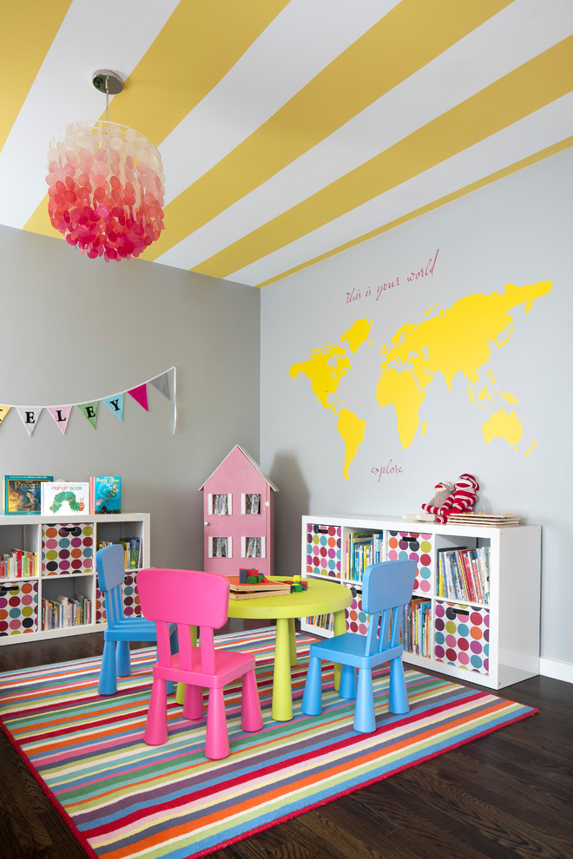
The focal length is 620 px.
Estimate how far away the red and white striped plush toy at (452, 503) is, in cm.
368.2
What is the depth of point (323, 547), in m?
4.26
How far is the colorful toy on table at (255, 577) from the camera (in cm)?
299.4
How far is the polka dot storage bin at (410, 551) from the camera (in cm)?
359.2
